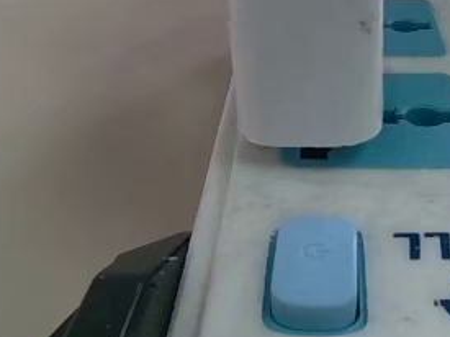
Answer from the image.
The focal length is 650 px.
### If the camera turned toward the blue switch and badly overshot, from which edge of the view would the blue switch leave, left or right?
left

### If I push the blue switch from its right side, will it move away from the centre or toward the centre of the photo?
toward the centre

